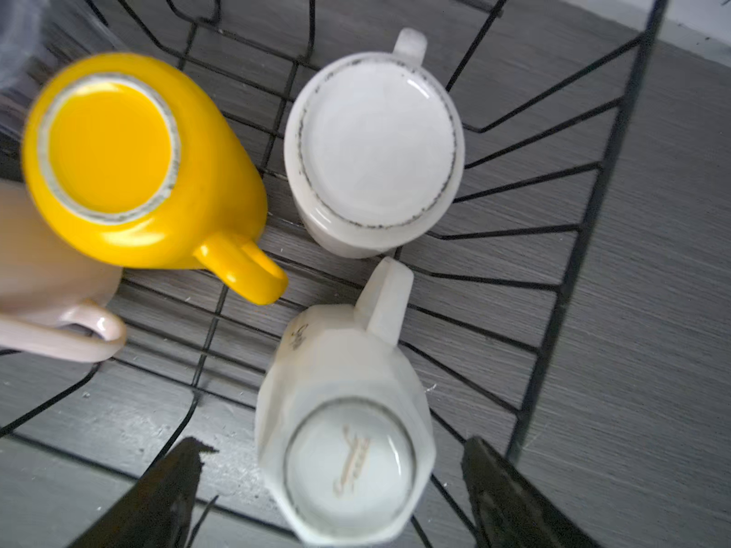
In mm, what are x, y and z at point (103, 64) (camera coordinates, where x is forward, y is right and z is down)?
(103, -96, -72)

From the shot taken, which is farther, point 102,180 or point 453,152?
point 453,152

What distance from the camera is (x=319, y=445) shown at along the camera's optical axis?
0.10 m

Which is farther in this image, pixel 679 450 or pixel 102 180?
pixel 679 450

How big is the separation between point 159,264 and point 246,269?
0.04 metres

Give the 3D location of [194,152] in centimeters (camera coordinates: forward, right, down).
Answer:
(10.9, -6.5, -4.3)

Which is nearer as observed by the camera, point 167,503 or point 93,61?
point 167,503

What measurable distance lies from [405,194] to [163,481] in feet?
0.40

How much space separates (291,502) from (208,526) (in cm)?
19.4

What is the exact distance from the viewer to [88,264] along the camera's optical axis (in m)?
0.16

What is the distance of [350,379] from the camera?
108mm

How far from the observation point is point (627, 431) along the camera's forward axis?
0.27 m

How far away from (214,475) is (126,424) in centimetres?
7.7

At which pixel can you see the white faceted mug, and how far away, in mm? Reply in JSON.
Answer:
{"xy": [341, 426], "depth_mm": 103}

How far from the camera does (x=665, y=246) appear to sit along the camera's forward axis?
0.903ft

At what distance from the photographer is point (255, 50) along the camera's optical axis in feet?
0.74

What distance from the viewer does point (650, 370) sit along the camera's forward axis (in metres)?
0.27

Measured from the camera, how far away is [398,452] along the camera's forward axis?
10.7 centimetres
